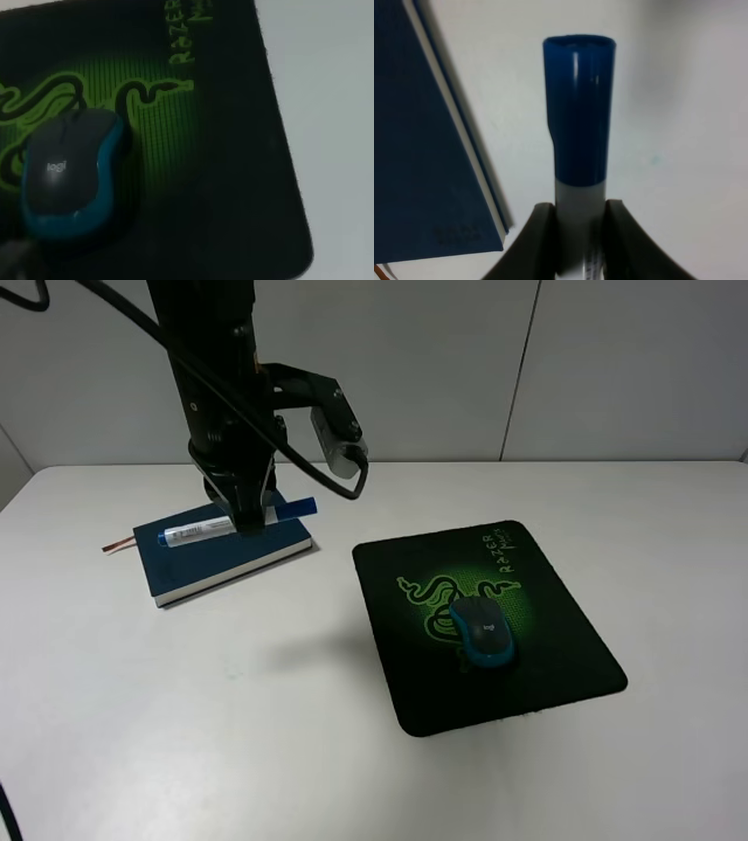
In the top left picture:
In reality, the mouse at (71, 176) is 53 mm wide.
The mouse at (71, 176) sits 393 mm from the camera.
